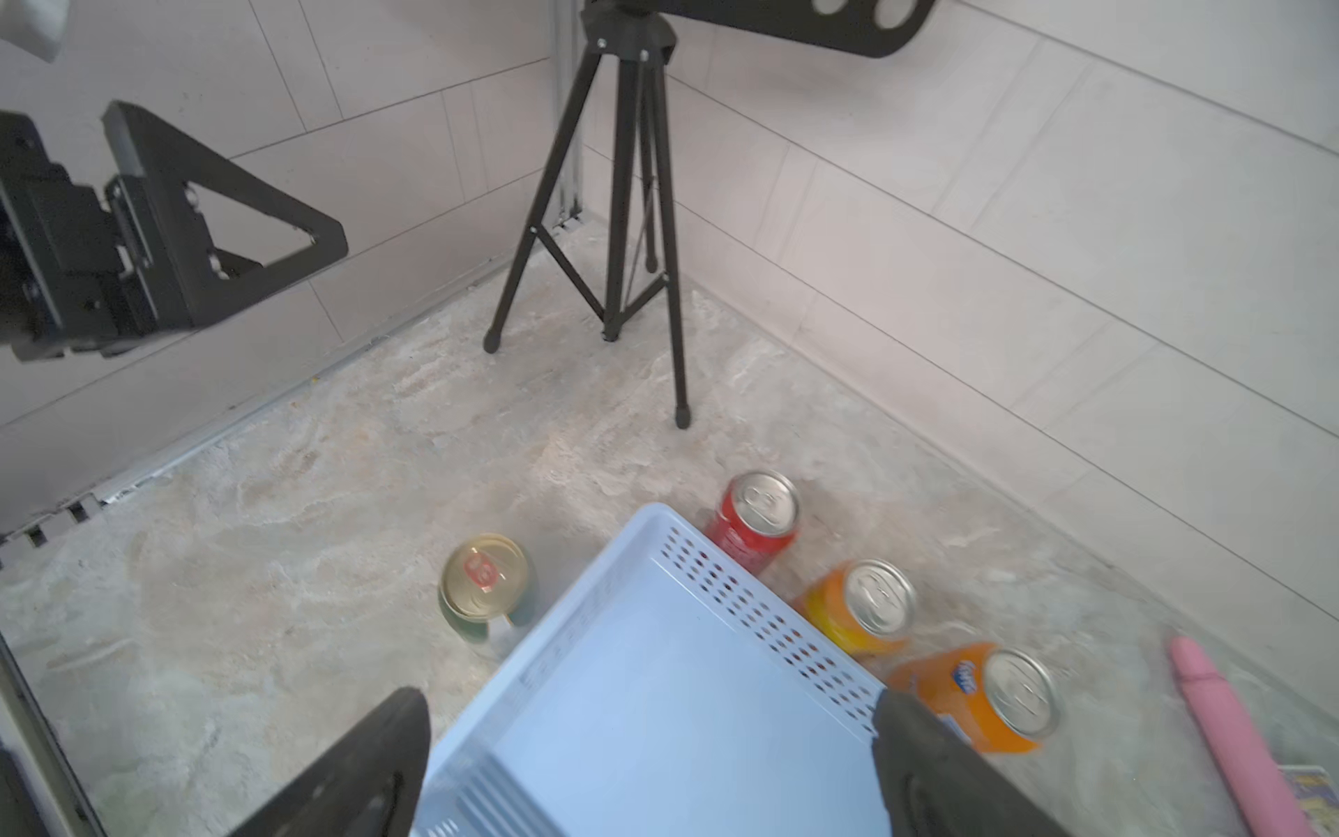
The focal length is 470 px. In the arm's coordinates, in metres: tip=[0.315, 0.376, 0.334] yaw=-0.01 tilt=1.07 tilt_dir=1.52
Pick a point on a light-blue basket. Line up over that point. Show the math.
Light-blue basket: at (676, 710)
Going straight down, the gripper lands at: (610, 774)
Gap right in the picture ≈ 0.052 m
Gap up in the picture ≈ 0.042 m
Picture right, in the arm's axes = (cos(yaw), sin(yaw)) = (cos(-0.01), sin(-0.01)) = (1.000, -0.010)
Picture up, in the arm's axes = (-sin(yaw), cos(yaw)) = (0.010, 1.000)
Move = gap right · picture right + gap up · picture up = 0.052 · (1.000, -0.010) + 0.042 · (0.010, 1.000) = (0.052, 0.041) m
New position = tip + move = (0.315, 0.376) + (0.052, 0.041) = (0.367, 0.417) m
Distance to move = √(0.052² + 0.041²) = 0.066 m
Lined up to begin with (within 0.02 m)? 0.066 ≥ 0.02, so no
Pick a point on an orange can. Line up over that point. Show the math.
Orange can: at (858, 602)
Going straight down, the gripper lands at: (610, 774)
Gap right in the picture ≈ 0.165 m
Gap up in the picture ≈ 0.093 m
Picture right, in the arm's axes = (cos(yaw), sin(yaw)) = (cos(-0.01), sin(-0.01)) = (1.000, -0.010)
Picture up, in the arm's axes = (-sin(yaw), cos(yaw)) = (0.010, 1.000)
Move = gap right · picture right + gap up · picture up = 0.165 · (1.000, -0.010) + 0.093 · (0.010, 1.000) = (0.166, 0.091) m
New position = tip + move = (0.315, 0.376) + (0.166, 0.091) = (0.481, 0.467) m
Distance to move = √(0.166² + 0.091²) = 0.189 m
Lined up to begin with (within 0.02 m)? 0.189 ≥ 0.02, so no
